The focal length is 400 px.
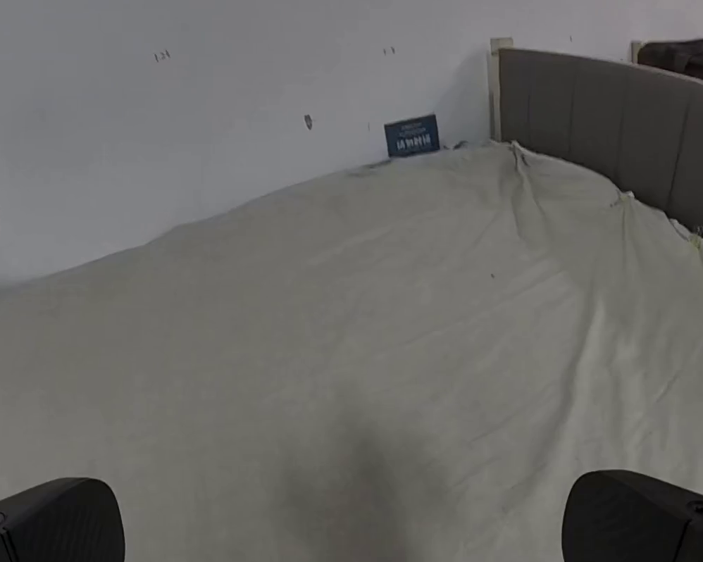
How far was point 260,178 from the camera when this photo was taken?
3.646ft

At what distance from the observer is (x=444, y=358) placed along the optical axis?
1.705ft

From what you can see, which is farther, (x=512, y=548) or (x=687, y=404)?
(x=687, y=404)

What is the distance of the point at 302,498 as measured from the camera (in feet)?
1.274

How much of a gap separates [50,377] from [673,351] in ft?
3.330

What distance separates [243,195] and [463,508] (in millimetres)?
998

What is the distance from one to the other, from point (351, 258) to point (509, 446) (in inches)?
17.63

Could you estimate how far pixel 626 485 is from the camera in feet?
0.215

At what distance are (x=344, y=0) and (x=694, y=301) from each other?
1067mm

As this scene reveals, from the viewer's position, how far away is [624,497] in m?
0.065

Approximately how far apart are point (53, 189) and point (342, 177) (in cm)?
84.2

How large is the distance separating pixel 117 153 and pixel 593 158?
1.213m

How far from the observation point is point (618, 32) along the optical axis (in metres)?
1.192

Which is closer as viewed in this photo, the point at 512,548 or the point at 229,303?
the point at 512,548

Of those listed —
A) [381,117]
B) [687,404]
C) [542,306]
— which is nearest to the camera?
[687,404]

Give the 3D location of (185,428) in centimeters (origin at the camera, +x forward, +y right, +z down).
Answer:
(47.8, -21.9, 19.5)

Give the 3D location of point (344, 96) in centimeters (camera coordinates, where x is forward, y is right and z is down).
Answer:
(106.7, -2.0, -52.5)

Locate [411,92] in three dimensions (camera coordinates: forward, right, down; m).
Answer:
(1.118, 0.183, -0.569)

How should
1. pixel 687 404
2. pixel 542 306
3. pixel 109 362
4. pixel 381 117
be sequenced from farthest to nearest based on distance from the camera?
1. pixel 381 117
2. pixel 109 362
3. pixel 542 306
4. pixel 687 404

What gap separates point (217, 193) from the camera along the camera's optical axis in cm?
109.1

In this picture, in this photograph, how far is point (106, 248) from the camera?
3.455 feet

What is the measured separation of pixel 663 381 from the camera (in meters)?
0.409

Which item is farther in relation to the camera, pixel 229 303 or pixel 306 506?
pixel 229 303
